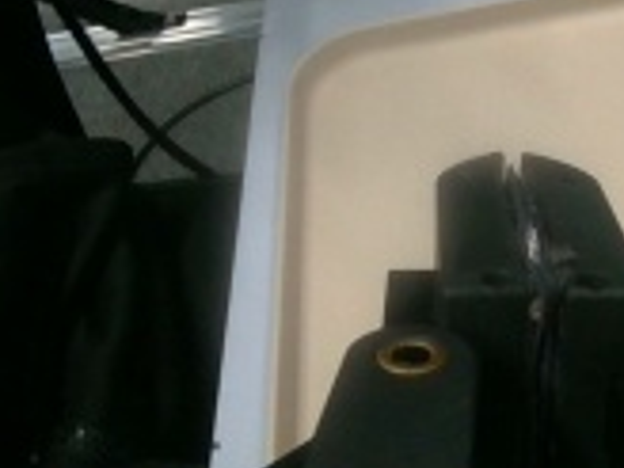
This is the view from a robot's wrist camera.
Which is nearer to us in this shot, the point at (157, 226) or the point at (409, 203)?
(A) the point at (409, 203) (B) the point at (157, 226)
A
Which is nearer to us in this shot, the point at (81, 401) or the point at (112, 218)?
(A) the point at (81, 401) (B) the point at (112, 218)
A
Which is nearer to us in this shot, the point at (603, 32) or the point at (169, 74)?
(A) the point at (169, 74) (B) the point at (603, 32)
B
